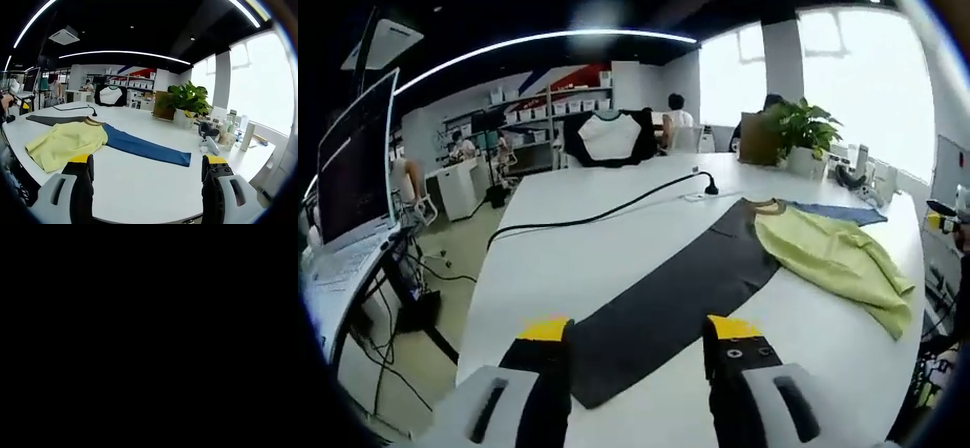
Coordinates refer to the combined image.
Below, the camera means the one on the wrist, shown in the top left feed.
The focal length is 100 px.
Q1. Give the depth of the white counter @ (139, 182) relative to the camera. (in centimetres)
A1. 18.8 cm

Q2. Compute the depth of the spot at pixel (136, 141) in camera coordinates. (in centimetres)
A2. 38.6 cm

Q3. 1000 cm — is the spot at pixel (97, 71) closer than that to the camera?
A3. yes

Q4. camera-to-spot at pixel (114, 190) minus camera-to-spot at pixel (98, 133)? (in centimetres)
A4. -23.9 cm

